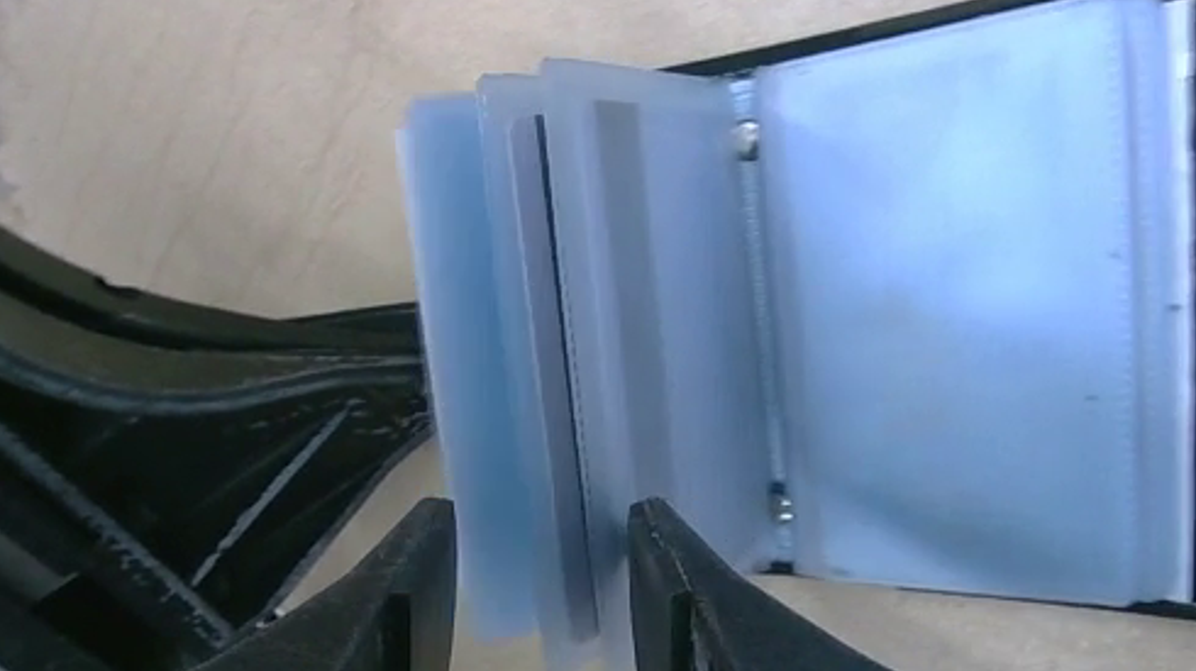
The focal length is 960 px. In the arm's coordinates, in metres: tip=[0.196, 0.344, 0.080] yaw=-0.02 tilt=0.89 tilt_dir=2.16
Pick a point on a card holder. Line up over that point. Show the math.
Card holder: at (892, 294)
Spot straight below the gripper: (554, 511)
Gap right in the picture ~ 0.036 m
Gap up in the picture ~ 0.033 m
Picture right, in the arm's axes = (cos(yaw), sin(yaw)) = (cos(-0.02), sin(-0.02)) = (1.000, -0.020)
Picture up, in the arm's axes = (-sin(yaw), cos(yaw)) = (0.020, 1.000)
Move = gap right * picture right + gap up * picture up = 0.036 * (1.000, -0.020) + 0.033 * (0.020, 1.000) = (0.037, 0.032) m
Goal = tip + move = (0.196, 0.344) + (0.037, 0.032) = (0.233, 0.376) m
Length of the move = sqrt(0.037**2 + 0.032**2) = 0.049 m
Already lined up (within 0.02 m)? 0.049 >= 0.02, so no
